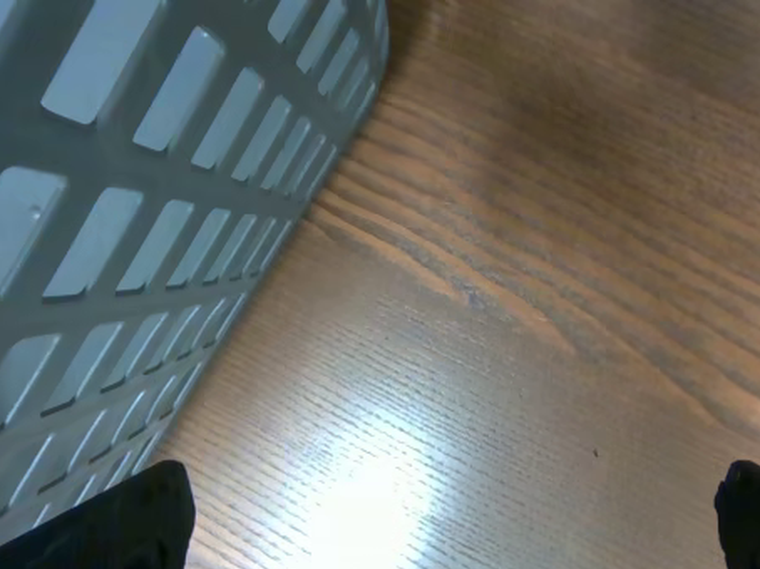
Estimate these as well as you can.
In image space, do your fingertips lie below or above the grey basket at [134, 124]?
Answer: below
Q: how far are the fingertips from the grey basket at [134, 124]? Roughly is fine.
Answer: approximately 10 cm
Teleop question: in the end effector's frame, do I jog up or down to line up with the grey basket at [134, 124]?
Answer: up
